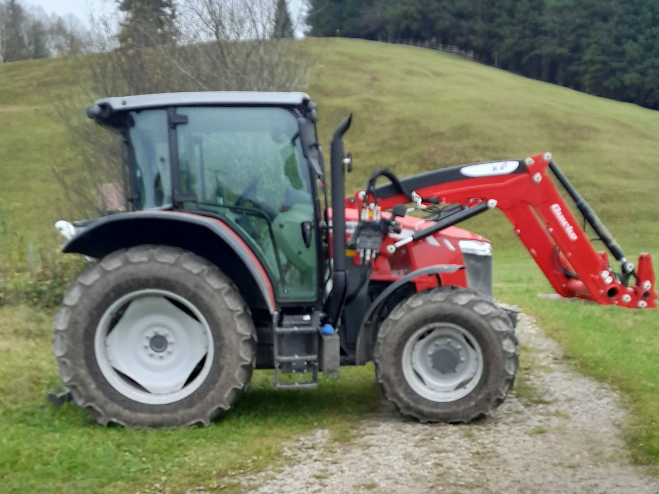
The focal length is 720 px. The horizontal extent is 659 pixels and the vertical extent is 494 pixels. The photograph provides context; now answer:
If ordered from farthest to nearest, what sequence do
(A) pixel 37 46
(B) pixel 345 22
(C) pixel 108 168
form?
(B) pixel 345 22 > (A) pixel 37 46 > (C) pixel 108 168

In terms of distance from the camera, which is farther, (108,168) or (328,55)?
(328,55)

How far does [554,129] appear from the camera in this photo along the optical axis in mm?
43719

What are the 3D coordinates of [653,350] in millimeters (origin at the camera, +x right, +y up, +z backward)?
(3575, -1140, -7906)

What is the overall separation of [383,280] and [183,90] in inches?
347

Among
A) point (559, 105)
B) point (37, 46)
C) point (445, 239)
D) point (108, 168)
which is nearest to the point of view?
point (445, 239)

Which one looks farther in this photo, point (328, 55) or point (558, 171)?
point (328, 55)

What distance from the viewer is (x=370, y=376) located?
275 inches

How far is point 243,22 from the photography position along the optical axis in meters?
13.8

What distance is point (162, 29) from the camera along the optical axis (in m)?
14.0

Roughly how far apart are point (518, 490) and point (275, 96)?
10.3 ft

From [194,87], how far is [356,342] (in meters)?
9.20

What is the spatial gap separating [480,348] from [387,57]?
58774 mm

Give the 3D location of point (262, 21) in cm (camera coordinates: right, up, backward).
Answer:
(-130, 441, -1401)

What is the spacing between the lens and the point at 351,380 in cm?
680

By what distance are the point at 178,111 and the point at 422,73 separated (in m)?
54.0

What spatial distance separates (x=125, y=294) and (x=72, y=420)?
1.04 metres

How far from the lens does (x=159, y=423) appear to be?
5062mm

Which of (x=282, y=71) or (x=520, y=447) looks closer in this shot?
(x=520, y=447)

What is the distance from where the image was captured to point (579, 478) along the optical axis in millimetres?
4387

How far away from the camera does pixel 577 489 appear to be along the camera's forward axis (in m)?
4.23

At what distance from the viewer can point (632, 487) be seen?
14.0 ft

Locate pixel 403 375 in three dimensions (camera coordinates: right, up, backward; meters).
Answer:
(0.56, -0.97, -5.40)
